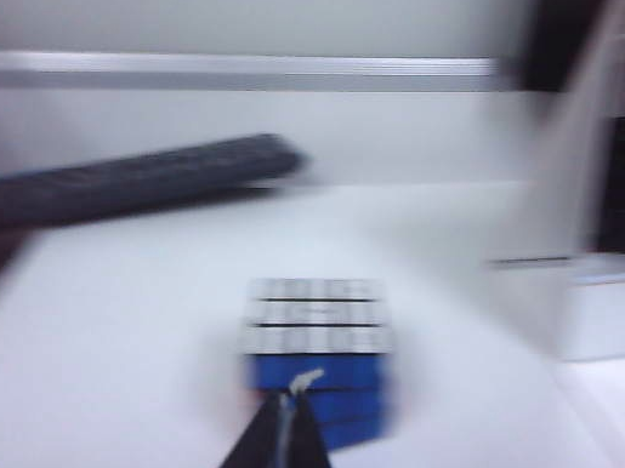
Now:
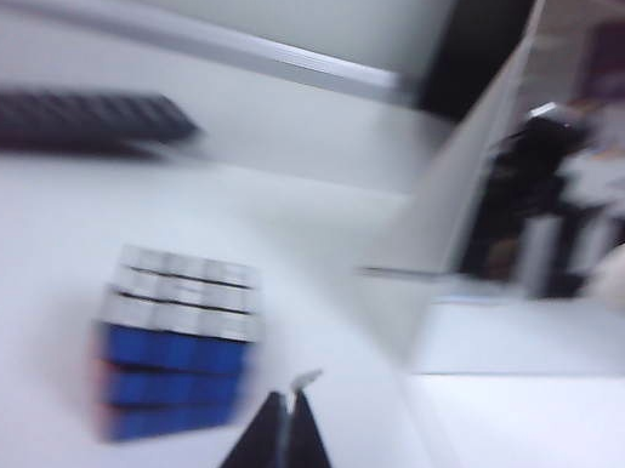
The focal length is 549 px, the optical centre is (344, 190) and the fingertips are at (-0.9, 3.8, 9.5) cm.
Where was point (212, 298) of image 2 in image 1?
[338, 316]
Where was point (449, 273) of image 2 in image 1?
[583, 252]
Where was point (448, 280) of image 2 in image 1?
[584, 260]
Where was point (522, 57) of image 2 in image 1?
[624, 9]
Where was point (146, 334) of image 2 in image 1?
[283, 358]
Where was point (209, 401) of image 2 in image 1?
[355, 417]
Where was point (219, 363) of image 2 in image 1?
[356, 377]
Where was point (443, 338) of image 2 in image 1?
[593, 321]
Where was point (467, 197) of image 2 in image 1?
[584, 168]
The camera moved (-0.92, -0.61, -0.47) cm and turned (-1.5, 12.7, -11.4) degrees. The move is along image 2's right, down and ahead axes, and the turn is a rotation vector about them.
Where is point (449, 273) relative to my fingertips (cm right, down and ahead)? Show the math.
Match in image 1: (583, 252)
Lens distortion: small, but there's too little parallax to triangulate reliably
Depth: about 32.0 cm
Right of the camera = (x - centre x) * depth / focal length = (449 - 344) * 32.0 / 549 = 6.1 cm
Down from the camera = (y - centre y) * depth / focal length = (273 - 190) * 32.0 / 549 = 4.8 cm
Offset = (right, down, depth) - fingertips = (6.1, 4.8, 32.0) - (-0.9, 3.8, 9.5) = (7.0, 1.0, 22.5) cm
Is that point where the fingertips would close? no
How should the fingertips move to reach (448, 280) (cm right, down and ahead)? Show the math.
Match in image 1: (584, 260)
Lens distortion: small, but there's too little parallax to triangulate reliably
Depth: about 32.1 cm
Right of the camera = (x - centre x) * depth / focal length = (448 - 344) * 32.1 / 549 = 6.1 cm
Down from the camera = (y - centre y) * depth / focal length = (280 - 190) * 32.1 / 549 = 5.3 cm
Offset = (right, down, depth) - fingertips = (6.1, 5.3, 32.1) - (-0.9, 3.8, 9.5) = (7.0, 1.5, 22.6) cm
Is that point where the fingertips would close? no
